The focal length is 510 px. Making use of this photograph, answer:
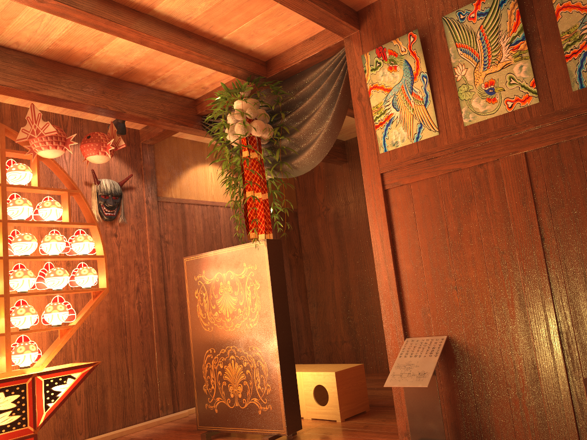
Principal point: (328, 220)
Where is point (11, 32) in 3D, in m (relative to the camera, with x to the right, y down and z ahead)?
(-1.80, -1.07, 2.87)

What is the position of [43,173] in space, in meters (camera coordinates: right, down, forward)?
(-2.16, -0.35, 3.84)

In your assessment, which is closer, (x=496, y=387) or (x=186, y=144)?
(x=496, y=387)

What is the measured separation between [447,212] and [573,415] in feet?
3.66

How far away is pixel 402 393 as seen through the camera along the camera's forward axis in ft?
9.17

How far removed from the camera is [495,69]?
2532 millimetres

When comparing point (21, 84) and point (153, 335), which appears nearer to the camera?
point (21, 84)

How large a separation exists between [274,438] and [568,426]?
5.48 ft

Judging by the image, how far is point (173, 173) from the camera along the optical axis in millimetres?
4767

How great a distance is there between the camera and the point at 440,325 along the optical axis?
2.70 m

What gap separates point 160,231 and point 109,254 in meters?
0.54

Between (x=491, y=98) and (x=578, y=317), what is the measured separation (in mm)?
1128

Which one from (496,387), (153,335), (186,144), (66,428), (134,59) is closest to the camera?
(496,387)

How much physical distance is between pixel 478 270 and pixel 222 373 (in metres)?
1.84

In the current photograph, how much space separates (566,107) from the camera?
233 cm

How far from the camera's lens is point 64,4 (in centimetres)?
249

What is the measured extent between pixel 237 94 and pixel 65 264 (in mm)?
1853

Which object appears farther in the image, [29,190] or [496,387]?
[29,190]

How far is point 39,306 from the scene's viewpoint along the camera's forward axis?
3645mm

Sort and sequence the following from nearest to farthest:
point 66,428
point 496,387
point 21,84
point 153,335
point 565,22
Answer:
point 565,22
point 496,387
point 21,84
point 66,428
point 153,335

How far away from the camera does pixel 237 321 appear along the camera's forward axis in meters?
3.32

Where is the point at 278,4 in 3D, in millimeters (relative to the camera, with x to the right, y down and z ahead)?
(-293, -1247, 2927)

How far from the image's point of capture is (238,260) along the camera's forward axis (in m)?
3.34
